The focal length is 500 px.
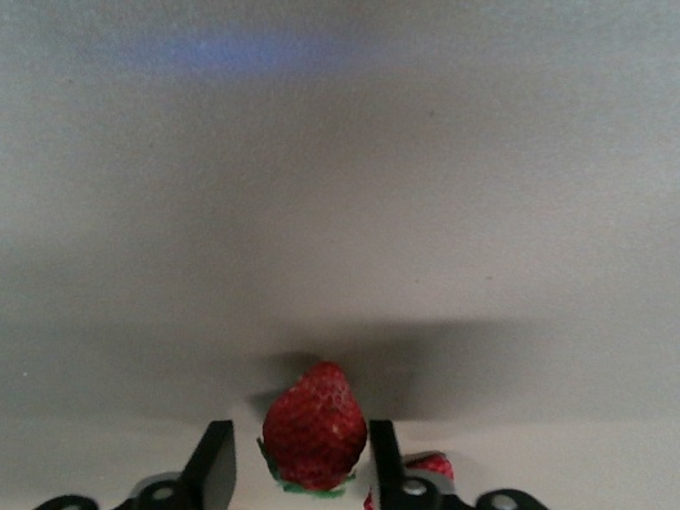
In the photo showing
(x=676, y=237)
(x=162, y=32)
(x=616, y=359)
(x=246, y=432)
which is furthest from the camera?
(x=246, y=432)

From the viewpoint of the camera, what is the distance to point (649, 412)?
0.517ft

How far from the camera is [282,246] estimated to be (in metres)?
0.129

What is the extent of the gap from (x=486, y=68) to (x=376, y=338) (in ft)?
0.255

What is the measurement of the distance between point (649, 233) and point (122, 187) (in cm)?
13.0

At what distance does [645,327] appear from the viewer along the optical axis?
0.454ft

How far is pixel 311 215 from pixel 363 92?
3.3 centimetres

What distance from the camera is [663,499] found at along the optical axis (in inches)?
7.23

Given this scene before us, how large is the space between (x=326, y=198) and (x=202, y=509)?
0.083 meters

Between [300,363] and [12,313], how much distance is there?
8.8 cm

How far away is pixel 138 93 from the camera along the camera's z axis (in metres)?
0.109

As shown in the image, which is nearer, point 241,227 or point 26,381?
point 241,227

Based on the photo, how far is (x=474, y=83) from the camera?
10.4cm

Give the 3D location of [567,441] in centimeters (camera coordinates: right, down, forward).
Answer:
(7.7, 6.3, 16.7)

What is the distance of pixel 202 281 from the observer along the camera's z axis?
0.137m

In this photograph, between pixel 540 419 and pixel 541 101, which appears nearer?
pixel 541 101

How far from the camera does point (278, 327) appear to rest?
0.145m

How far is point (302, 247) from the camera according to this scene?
0.423 ft

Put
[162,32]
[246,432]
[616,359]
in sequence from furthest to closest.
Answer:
1. [246,432]
2. [616,359]
3. [162,32]

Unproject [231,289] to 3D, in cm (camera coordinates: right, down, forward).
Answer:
(-3.0, 0.9, 13.8)

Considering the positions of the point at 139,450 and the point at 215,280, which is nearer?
the point at 215,280

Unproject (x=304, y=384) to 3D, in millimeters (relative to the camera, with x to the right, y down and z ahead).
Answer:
(-10, 38, 145)
